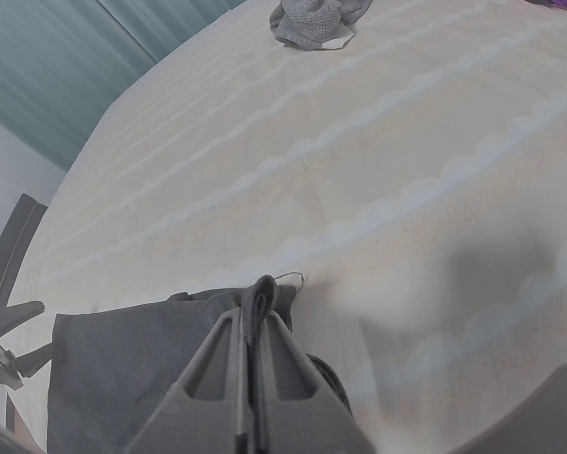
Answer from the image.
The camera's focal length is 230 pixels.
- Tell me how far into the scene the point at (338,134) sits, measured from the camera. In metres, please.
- About 0.164 metres
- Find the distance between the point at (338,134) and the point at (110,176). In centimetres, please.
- About 41.6 centimetres
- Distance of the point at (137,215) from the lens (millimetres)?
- About 240 millimetres
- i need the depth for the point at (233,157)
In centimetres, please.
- About 20.5 centimetres
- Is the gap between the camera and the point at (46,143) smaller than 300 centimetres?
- Yes
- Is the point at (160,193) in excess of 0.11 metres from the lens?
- Yes
